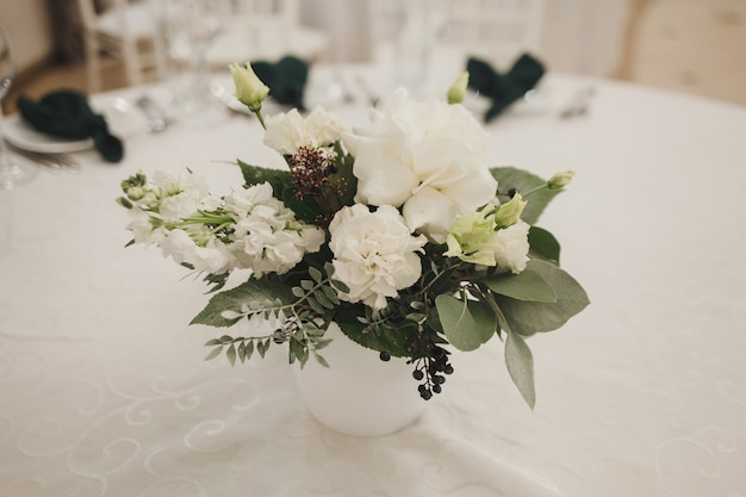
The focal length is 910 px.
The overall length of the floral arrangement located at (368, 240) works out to thirty-six centimetres.
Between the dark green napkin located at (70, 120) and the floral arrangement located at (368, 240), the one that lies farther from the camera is the dark green napkin.
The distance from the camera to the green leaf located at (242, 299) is sixty-nine centimetres.
